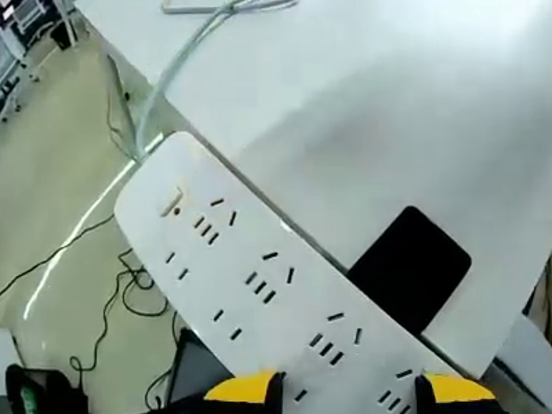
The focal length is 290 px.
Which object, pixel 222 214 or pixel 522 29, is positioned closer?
pixel 222 214

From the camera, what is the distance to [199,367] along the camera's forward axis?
30.15 inches

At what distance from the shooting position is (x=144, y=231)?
6.21 inches

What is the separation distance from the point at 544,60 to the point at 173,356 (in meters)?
1.148

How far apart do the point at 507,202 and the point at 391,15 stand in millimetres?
219

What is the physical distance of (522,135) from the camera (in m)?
0.159

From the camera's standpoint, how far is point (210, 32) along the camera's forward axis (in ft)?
0.824

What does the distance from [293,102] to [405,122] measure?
0.076m

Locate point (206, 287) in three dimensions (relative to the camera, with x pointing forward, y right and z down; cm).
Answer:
(13.8, -3.6, 3.9)

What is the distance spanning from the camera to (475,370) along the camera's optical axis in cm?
10.8

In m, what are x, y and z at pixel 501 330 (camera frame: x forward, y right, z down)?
(0.113, 0.122, 0.067)

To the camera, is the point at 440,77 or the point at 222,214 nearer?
the point at 222,214

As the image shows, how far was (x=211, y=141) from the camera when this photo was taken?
0.187m

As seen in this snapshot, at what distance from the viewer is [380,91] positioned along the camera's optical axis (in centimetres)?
18.6

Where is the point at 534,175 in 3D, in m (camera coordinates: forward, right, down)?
(0.145, 0.180, -0.029)

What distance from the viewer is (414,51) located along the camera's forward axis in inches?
8.04

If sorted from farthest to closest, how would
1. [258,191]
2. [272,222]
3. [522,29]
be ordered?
[522,29], [258,191], [272,222]

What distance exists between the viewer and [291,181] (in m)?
0.166

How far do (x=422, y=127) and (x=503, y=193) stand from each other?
7.0 centimetres

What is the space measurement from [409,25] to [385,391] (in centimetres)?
30.2

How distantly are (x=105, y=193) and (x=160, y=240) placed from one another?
4.027 feet

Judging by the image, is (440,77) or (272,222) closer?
(272,222)

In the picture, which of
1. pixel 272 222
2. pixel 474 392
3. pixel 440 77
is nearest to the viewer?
pixel 474 392
